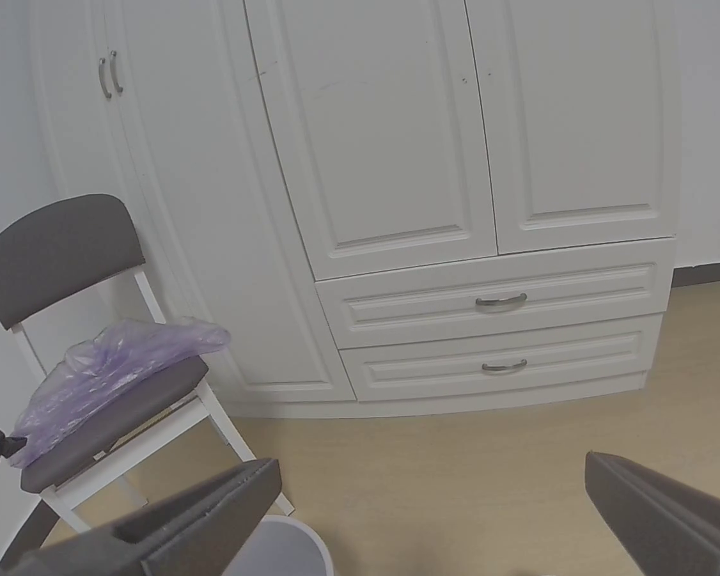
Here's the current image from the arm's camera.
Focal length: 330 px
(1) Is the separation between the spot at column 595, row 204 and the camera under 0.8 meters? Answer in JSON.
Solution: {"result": true}
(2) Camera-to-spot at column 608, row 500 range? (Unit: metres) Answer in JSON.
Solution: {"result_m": 0.065}
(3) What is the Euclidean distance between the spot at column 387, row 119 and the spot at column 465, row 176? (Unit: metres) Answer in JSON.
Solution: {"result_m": 0.178}
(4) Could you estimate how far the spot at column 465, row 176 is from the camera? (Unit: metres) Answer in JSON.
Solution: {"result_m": 0.572}
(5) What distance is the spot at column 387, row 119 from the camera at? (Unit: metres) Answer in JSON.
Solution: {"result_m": 0.563}
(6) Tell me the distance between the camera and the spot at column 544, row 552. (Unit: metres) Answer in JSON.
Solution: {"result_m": 0.444}
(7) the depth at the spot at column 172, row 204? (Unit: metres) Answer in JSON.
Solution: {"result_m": 0.753}
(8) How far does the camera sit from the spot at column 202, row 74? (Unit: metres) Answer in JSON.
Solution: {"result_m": 0.602}
